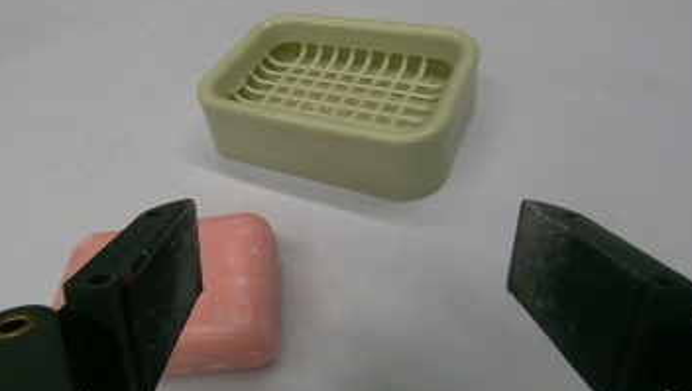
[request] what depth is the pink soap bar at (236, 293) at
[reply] 13.4 centimetres.
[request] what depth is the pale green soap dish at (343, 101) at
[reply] 20.9 centimetres.
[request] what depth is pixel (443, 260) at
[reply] 16.6 centimetres.
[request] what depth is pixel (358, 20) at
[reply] 22.6 centimetres.
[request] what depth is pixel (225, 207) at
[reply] 19.6 centimetres.
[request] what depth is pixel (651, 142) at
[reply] 19.3 centimetres.
